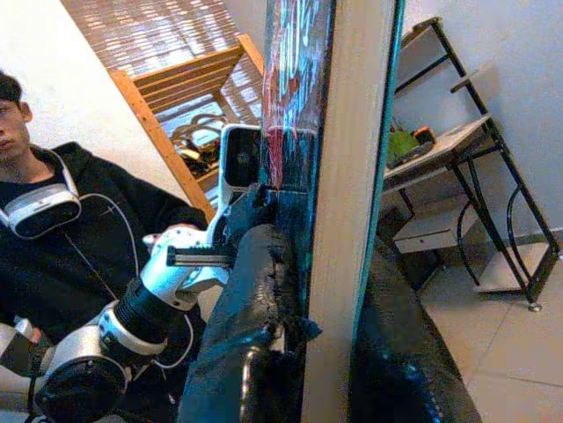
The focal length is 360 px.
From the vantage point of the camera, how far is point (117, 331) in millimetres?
320

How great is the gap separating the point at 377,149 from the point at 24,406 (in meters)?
0.437

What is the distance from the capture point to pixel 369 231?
0.061 m

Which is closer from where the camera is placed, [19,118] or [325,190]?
[325,190]

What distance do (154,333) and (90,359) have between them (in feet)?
0.184

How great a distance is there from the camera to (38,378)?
0.338m

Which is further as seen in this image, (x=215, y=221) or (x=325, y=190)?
(x=215, y=221)

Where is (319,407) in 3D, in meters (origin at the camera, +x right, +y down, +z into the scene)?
(0.007, 0.037, 0.065)

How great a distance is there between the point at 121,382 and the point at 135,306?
70 millimetres

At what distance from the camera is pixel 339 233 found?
0.197 feet

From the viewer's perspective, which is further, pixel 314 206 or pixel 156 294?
pixel 156 294

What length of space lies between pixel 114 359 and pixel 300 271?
0.320m

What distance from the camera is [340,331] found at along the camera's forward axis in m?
0.063

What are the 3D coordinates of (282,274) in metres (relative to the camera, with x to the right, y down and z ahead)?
(0.000, 0.013, 0.070)

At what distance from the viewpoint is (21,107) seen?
843mm

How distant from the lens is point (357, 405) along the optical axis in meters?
0.062

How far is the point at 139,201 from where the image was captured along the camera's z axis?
0.899m
